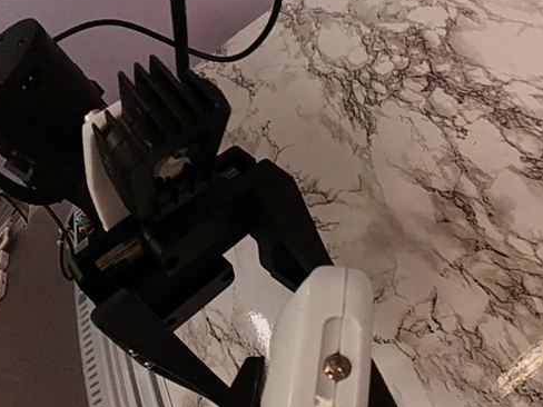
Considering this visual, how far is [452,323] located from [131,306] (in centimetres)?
21.1

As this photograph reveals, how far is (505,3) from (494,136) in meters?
0.197

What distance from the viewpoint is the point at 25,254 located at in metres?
0.627

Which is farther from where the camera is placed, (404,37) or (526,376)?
(404,37)

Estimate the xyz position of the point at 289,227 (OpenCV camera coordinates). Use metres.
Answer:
(0.008, 0.010, 0.164)

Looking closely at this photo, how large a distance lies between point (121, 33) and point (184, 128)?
592mm

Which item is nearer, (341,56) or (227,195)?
(227,195)

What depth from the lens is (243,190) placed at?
0.166m

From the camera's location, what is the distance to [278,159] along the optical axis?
40.3 cm

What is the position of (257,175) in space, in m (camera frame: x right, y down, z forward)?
(-0.006, -0.013, 0.171)

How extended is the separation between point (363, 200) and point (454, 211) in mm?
81

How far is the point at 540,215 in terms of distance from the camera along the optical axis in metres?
0.236

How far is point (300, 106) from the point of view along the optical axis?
0.425 metres

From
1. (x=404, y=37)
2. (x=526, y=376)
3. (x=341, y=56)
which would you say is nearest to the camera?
(x=526, y=376)

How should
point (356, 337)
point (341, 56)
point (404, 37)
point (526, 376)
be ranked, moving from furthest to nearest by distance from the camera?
point (341, 56) → point (404, 37) → point (526, 376) → point (356, 337)

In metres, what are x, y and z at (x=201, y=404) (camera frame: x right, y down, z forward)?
(-0.063, 0.179, 0.307)

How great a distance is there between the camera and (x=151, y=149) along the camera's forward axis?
9.9cm

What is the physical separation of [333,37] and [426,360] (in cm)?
39.7

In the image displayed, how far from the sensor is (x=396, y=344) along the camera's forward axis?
25.4 cm

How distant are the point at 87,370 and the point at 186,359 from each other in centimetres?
35.4

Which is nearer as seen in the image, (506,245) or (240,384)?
(240,384)

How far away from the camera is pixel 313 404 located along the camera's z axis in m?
0.061

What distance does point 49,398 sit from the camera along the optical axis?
41.1cm
